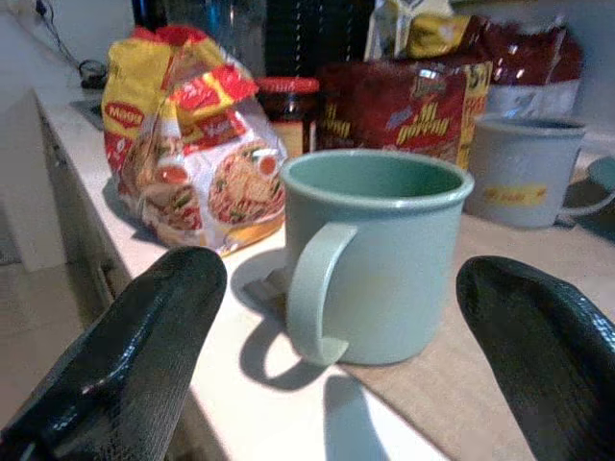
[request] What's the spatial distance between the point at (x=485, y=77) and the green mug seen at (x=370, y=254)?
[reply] Approx. 35.2 centimetres.
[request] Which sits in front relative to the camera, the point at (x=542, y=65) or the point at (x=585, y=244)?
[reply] The point at (x=585, y=244).
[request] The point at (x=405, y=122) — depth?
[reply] Approx. 36.5 centimetres.
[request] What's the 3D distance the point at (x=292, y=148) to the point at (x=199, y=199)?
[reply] Approx. 13.8 centimetres.
